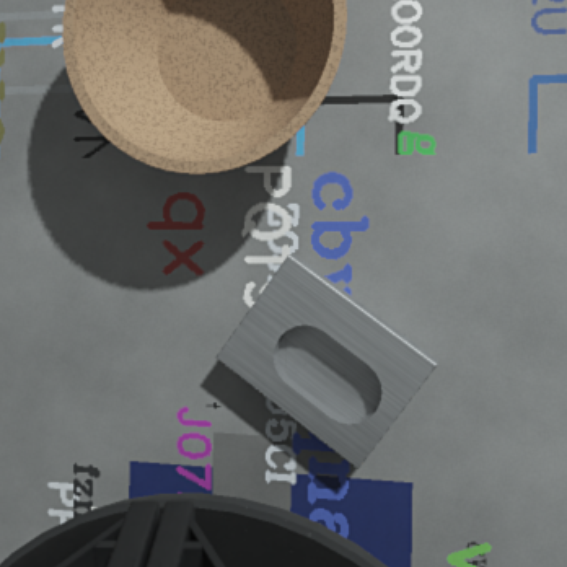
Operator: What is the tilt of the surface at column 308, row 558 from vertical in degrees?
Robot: 50°
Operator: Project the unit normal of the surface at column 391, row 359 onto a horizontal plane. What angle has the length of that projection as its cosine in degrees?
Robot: 90°
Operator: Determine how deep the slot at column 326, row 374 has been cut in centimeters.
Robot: 1.0 centimetres
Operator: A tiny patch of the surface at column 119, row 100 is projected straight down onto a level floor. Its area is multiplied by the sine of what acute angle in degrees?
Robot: 29°
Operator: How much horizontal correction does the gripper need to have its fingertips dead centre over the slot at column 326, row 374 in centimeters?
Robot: 0.9 centimetres
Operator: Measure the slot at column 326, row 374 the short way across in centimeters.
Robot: 2.7 centimetres
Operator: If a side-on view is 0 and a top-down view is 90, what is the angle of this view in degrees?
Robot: 78°
